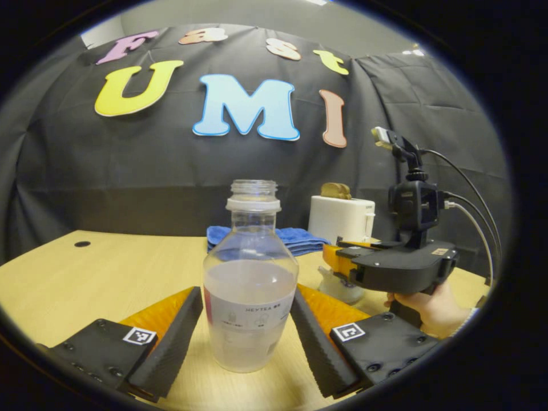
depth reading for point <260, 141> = 56.5 cm
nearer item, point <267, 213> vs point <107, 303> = point <267, 213>
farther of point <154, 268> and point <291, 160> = point <291, 160>
